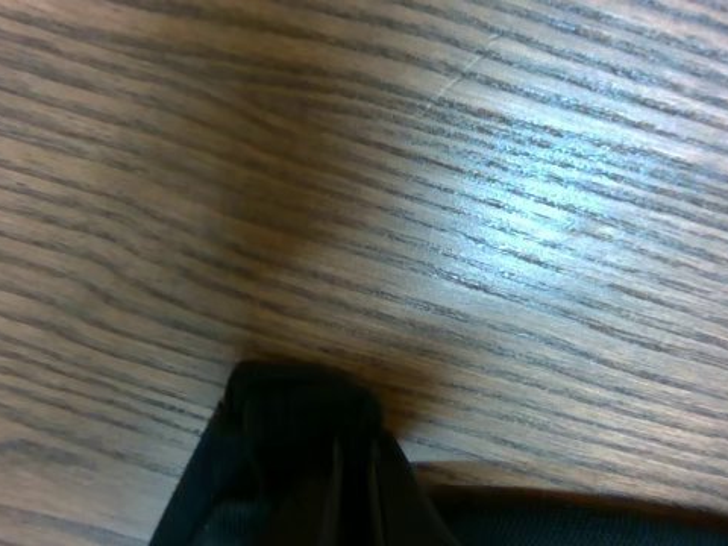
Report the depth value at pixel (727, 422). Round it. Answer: 4 in
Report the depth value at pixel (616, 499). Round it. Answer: 4 in
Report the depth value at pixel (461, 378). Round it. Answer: 4 in
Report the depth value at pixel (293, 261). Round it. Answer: 4 in
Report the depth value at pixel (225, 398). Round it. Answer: 4 in
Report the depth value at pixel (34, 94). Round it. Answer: 3 in
